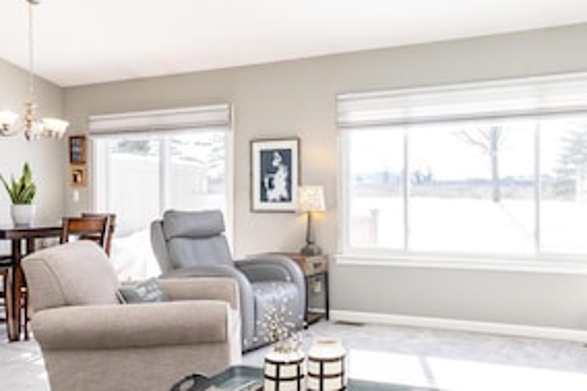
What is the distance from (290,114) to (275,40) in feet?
2.28

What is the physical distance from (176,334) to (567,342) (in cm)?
287

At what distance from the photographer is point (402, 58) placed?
16.1 ft

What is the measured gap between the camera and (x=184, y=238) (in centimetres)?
449

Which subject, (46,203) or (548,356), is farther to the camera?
(46,203)

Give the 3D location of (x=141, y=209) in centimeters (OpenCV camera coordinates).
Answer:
(-154, 14, 652)

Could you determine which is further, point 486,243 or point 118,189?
point 118,189

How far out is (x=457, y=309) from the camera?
4.71 meters

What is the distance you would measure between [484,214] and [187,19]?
2771mm

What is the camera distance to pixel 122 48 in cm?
558

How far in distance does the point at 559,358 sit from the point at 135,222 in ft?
14.3

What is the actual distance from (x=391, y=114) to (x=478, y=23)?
39.3 inches

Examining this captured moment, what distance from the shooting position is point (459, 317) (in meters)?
4.70

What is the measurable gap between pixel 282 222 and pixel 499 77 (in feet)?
7.29

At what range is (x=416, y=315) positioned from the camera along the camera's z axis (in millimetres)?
4883

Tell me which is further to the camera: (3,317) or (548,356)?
(3,317)

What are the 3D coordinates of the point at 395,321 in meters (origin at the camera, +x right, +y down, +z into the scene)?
(0.83, 1.00, 4.94)

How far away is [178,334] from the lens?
8.79 feet

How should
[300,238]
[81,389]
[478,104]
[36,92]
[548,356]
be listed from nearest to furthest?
[81,389]
[548,356]
[478,104]
[300,238]
[36,92]

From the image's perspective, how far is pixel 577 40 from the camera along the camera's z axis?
4212 millimetres

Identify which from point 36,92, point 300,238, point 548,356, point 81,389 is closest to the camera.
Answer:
point 81,389

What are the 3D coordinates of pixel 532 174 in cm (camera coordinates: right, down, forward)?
(179, -16, 448)

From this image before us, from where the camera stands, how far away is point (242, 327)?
3.93m
